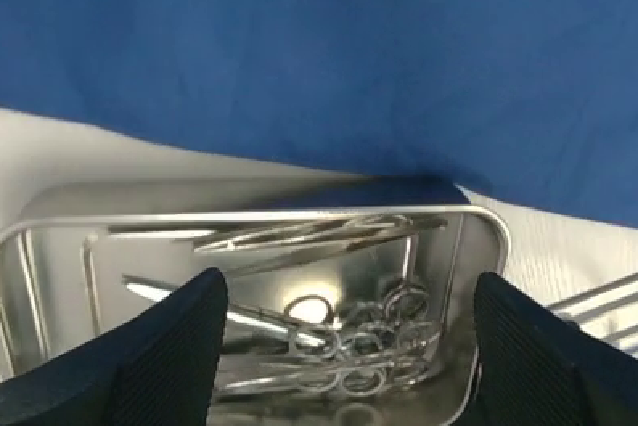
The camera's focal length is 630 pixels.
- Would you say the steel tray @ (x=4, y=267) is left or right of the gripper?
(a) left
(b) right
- a
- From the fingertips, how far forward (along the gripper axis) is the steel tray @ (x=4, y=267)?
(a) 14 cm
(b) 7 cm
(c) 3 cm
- b
